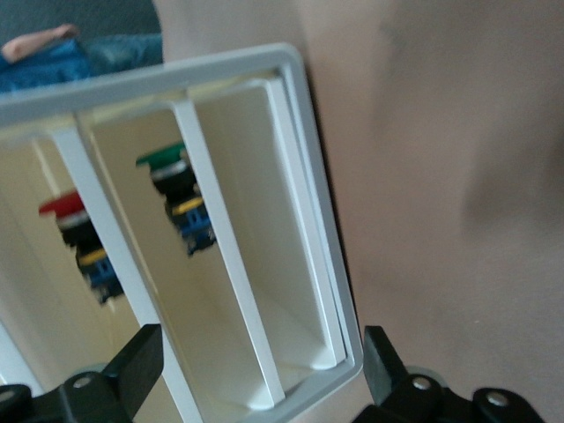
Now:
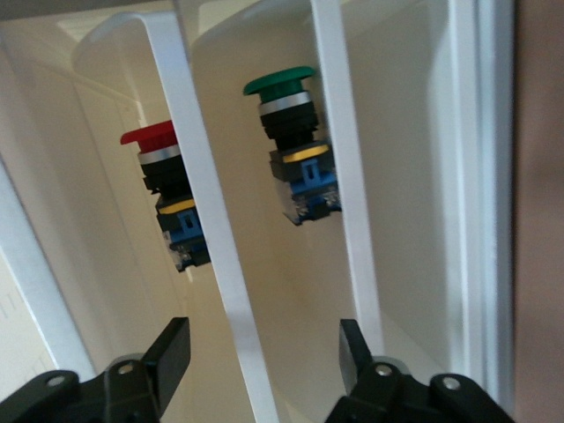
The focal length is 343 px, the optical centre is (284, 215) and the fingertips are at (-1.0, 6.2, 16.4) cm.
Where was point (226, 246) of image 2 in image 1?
[135, 281]
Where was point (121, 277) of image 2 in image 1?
[49, 317]
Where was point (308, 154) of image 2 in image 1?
[189, 205]
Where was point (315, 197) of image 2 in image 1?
[200, 233]
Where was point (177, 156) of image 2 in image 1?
[87, 219]
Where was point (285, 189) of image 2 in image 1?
[178, 231]
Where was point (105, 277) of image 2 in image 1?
[37, 319]
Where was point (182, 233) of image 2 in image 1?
[100, 275]
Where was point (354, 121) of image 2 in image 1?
[216, 183]
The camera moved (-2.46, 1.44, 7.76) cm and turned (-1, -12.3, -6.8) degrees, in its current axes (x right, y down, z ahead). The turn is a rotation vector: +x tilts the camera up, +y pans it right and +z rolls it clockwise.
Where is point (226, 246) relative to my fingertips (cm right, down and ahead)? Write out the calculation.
Same point in image 1: (135, 281)
Lens distortion: small, but the parallax is too slight for a reliable depth
Depth ≈ 15.2 cm
Right of the camera = (x - centre x) × depth / focal length = (226 - 284) × 15.2 / 343 = -2.6 cm
Down from the camera = (y - centre y) × depth / focal length = (246 - 215) × 15.2 / 343 = 1.4 cm
Offset = (right, down, depth) - fingertips = (-2.6, 1.4, 15.2) - (-1.0, 6.2, 16.4) = (-1.6, -4.8, -1.2) cm
Between the fingers? no
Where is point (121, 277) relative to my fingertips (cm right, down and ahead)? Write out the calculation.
Same point in image 1: (49, 317)
Lens distortion: small, but the parallax is too slight for a reliable depth
Depth ≈ 19.3 cm
Right of the camera = (x - centre x) × depth / focal length = (121 - 284) × 19.3 / 343 = -9.2 cm
Down from the camera = (y - centre y) × depth / focal length = (277 - 215) × 19.3 / 343 = 3.5 cm
Offset = (right, down, depth) - fingertips = (-9.2, 3.5, 19.3) - (-1.0, 6.2, 16.4) = (-8.2, -2.7, 2.9) cm
Between the fingers? no
